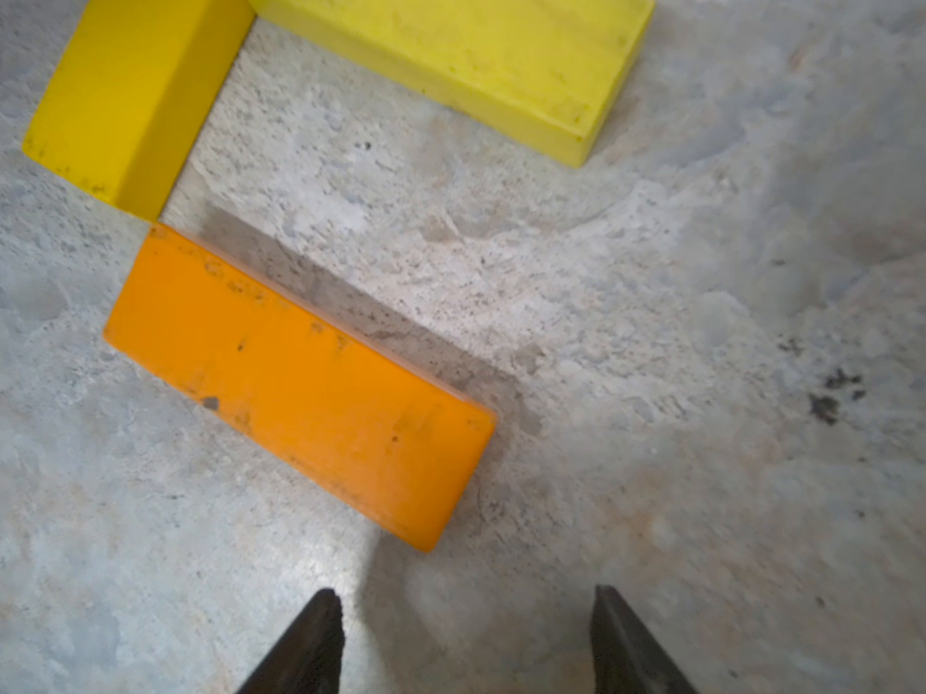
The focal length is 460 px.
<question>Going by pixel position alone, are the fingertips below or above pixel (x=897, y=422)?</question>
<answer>The fingertips appear below pixel (x=897, y=422) in the picture.</answer>
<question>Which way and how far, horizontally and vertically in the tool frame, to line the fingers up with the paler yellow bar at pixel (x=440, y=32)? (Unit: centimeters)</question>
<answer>Move 0.5 centimeters to the left and 9.9 centimeters up.</answer>
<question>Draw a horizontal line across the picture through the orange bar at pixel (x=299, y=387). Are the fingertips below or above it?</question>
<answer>In the picture, the fingertips are below the orange bar at pixel (x=299, y=387).</answer>
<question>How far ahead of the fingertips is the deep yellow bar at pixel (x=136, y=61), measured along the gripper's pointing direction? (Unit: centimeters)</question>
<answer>Around 6.1 centimeters to go.</answer>
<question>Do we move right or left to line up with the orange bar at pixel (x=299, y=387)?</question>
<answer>Pretty sure it's left.</answer>
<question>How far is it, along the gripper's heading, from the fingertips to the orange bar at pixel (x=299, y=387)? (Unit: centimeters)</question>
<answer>Looks like 2.1 centimeters.</answer>
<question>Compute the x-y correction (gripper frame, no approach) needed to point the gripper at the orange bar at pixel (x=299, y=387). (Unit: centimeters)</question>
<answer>The in-plane displacement from the gripper axis to the orange bar at pixel (x=299, y=387) amounts to 3.5 centimeters to the left and 3.7 centimeters up.</answer>
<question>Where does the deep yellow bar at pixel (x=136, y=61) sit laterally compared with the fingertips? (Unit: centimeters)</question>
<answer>Roughly 7.6 centimeters to the left.</answer>
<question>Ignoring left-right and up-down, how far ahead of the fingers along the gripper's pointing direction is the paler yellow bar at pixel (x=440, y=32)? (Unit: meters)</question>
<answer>Approx. 0.051 meters.</answer>
